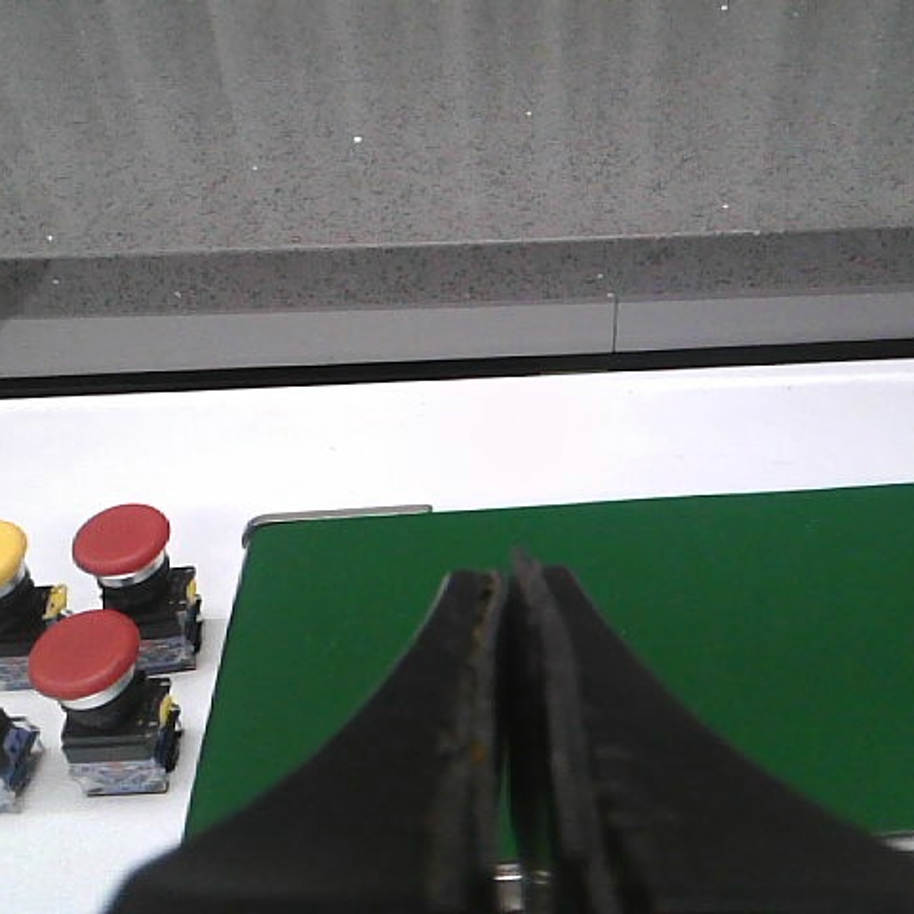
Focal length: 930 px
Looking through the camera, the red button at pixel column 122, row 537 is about 0.383 meters away.
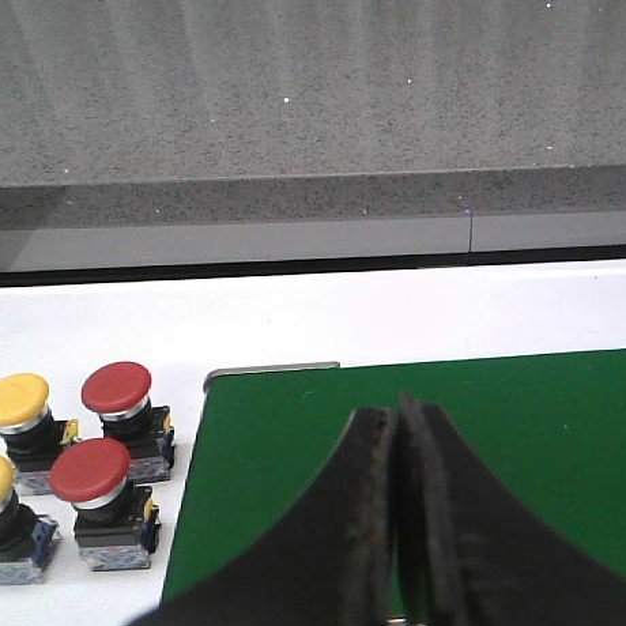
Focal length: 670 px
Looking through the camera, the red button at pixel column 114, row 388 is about 0.379 meters away.
